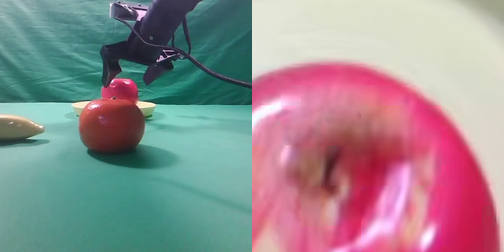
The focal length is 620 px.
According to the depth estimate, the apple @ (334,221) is 12.9 cm from the camera.
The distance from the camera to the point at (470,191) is 13.9 cm.
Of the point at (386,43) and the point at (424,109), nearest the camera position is the point at (424,109).
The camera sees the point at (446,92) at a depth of 21.7 cm.
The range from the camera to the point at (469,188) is 13.9 cm.
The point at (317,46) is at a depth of 22.2 cm.
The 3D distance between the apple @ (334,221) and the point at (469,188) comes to 3.1 cm.
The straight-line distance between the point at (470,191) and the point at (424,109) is 2.1 cm.
